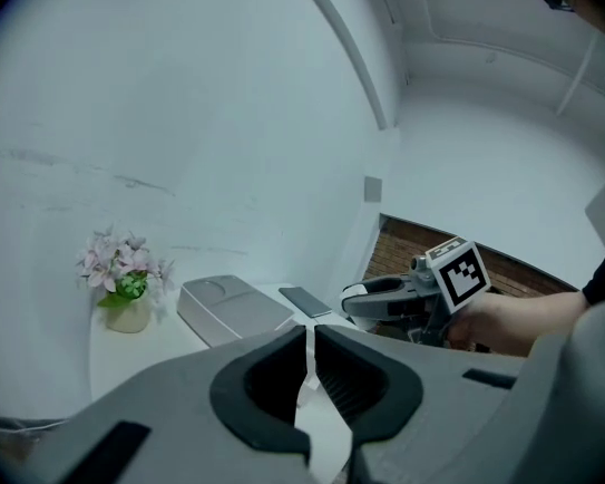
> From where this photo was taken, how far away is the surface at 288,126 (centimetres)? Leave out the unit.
60
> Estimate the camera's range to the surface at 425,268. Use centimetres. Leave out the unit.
21
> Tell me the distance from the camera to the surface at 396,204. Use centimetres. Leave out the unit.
129
